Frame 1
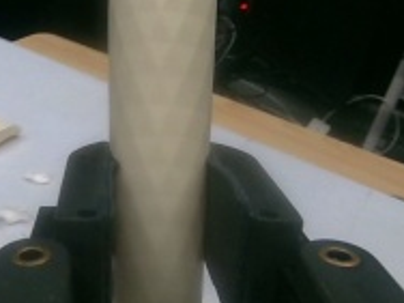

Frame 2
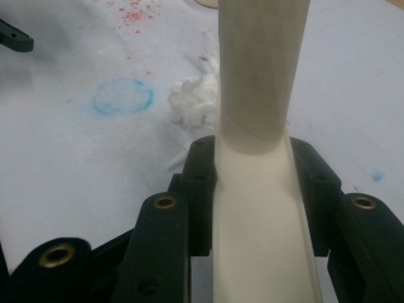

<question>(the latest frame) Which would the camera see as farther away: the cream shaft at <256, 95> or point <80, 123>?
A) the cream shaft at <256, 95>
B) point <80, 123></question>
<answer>B) point <80, 123></answer>
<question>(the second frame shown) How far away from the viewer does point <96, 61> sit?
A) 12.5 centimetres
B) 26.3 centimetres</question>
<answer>B) 26.3 centimetres</answer>
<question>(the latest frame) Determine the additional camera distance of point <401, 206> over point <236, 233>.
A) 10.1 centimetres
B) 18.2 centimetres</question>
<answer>A) 10.1 centimetres</answer>
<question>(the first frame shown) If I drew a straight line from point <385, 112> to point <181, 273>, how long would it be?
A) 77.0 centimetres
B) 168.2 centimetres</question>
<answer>B) 168.2 centimetres</answer>
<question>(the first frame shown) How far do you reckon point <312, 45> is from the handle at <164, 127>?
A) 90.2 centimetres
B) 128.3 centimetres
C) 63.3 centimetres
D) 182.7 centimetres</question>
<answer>D) 182.7 centimetres</answer>
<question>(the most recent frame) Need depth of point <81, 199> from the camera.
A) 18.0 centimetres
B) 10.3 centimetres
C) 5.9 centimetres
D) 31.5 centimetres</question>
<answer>A) 18.0 centimetres</answer>
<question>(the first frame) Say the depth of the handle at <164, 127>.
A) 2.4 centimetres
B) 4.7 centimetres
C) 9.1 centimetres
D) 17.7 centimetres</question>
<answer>C) 9.1 centimetres</answer>
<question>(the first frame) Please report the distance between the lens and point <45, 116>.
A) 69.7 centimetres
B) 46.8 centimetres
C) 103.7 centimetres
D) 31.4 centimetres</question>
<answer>B) 46.8 centimetres</answer>
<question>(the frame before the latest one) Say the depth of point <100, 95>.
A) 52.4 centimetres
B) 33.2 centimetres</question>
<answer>A) 52.4 centimetres</answer>
